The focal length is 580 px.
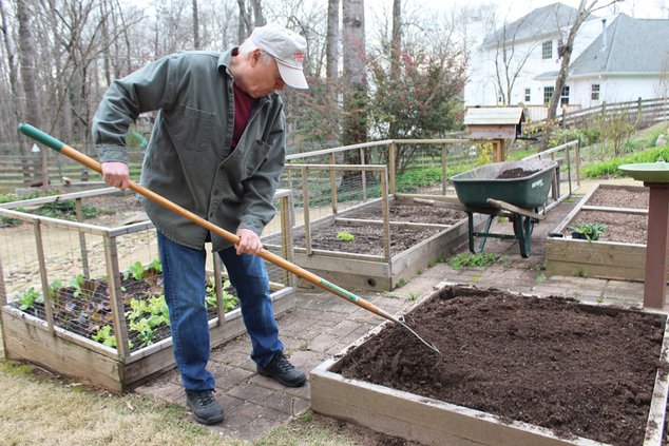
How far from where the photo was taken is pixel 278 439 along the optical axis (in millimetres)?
2709

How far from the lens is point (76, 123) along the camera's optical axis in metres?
24.4

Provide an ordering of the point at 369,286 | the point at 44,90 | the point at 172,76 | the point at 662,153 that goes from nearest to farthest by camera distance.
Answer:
1. the point at 172,76
2. the point at 369,286
3. the point at 662,153
4. the point at 44,90

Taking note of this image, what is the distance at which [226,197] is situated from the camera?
2.95 meters

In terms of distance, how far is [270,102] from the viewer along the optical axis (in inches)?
118

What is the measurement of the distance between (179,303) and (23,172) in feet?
43.2

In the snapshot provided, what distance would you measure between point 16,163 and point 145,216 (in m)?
5.32

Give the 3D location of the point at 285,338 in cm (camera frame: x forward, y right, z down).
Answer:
(397, -34, 79)

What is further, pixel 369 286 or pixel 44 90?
pixel 44 90

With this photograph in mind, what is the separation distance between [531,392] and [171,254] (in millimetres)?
1831

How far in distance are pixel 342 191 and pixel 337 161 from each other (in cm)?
352

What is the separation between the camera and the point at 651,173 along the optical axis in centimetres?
364

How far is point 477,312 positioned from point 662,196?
1437 millimetres

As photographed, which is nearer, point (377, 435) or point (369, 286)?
point (377, 435)

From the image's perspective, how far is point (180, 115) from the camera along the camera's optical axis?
9.00 feet

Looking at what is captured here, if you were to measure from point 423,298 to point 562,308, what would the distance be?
0.87m

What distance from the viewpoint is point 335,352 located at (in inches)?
146

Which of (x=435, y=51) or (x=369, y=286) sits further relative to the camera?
(x=435, y=51)

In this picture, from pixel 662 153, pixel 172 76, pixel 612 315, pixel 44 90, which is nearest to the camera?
pixel 172 76

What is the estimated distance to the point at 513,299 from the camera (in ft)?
12.3

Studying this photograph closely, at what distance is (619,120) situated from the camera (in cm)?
1314

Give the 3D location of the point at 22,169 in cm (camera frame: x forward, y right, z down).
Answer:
(1380, -742, -128)

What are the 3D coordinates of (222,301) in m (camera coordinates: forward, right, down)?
(3.77, -0.73, 0.51)
